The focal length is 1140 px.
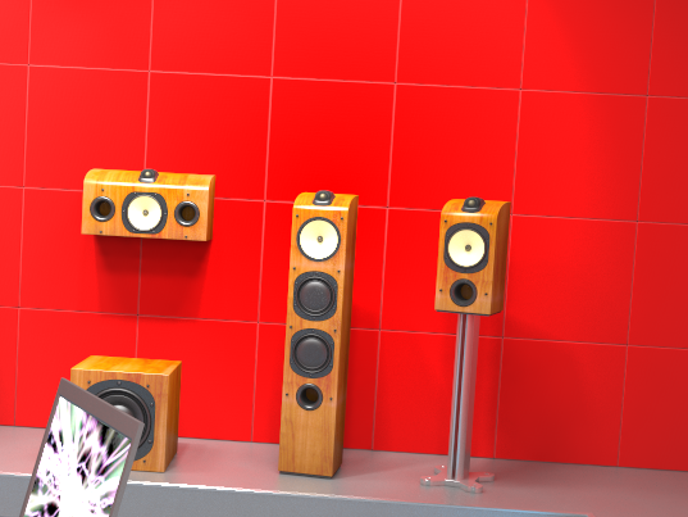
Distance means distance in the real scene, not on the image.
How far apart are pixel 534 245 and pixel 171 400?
1.60 m

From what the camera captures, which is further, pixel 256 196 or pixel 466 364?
pixel 256 196

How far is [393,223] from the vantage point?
15.2 feet

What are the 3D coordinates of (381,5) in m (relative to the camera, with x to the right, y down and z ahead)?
(0.15, -1.01, 4.60)

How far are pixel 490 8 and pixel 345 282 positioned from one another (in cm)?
131

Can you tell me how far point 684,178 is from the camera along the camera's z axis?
15.3 feet

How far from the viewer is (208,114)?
4.61 metres

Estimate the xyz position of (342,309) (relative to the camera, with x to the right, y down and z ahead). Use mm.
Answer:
(-6, 186, 4121)

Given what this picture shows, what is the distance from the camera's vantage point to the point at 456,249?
4128 mm

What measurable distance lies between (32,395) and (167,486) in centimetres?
105

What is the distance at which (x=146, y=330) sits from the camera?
465cm

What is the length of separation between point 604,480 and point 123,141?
2.33 m

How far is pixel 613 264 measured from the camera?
15.3 feet

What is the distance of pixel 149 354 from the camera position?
4.66m

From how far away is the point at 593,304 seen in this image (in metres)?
4.67

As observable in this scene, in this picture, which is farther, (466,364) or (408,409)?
(408,409)

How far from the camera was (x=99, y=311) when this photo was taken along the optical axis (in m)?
4.65

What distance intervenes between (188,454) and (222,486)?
0.49 metres

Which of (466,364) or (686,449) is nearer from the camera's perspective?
(466,364)

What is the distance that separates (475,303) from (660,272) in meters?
0.99

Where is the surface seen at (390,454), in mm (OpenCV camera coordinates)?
(187, 799, 4635)
